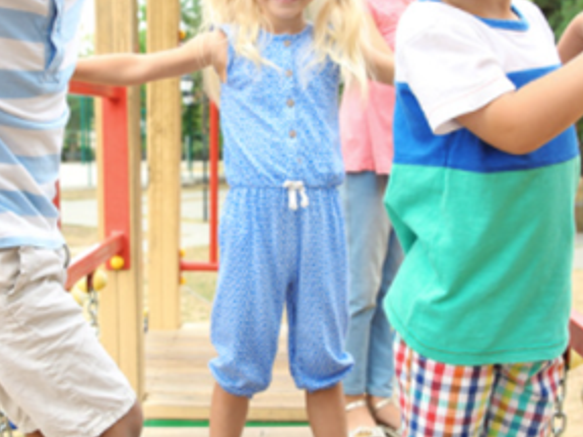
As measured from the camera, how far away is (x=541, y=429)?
168 cm

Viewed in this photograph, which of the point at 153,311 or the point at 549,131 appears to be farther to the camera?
the point at 153,311

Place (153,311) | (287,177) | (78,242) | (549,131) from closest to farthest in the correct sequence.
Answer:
(549,131), (287,177), (153,311), (78,242)

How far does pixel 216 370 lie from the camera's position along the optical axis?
2274 millimetres

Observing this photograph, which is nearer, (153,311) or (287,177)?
(287,177)

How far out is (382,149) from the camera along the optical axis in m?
2.94

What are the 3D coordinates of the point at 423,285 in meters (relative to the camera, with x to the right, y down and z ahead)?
(0.22, 0.11, 1.59)

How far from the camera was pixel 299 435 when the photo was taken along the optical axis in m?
3.01

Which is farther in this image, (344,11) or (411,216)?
(344,11)

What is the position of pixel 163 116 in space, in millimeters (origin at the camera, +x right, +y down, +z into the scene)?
(-558, -442, 3959)

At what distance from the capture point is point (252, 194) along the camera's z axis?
224cm

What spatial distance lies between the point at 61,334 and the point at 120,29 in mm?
1726

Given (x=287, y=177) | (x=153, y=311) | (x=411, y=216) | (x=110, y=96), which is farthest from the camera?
(x=153, y=311)

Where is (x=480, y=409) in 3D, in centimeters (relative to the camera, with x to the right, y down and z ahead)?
(32, 33, 161)

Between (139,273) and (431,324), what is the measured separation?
5.74 ft

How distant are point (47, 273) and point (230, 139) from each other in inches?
36.0

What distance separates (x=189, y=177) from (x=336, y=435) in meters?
33.0

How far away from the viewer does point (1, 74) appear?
4.72 ft

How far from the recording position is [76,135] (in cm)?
4194

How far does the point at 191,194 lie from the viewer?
2853cm

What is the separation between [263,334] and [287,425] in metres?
1.11

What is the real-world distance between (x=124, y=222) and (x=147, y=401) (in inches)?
28.4

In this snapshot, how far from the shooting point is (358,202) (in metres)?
2.95
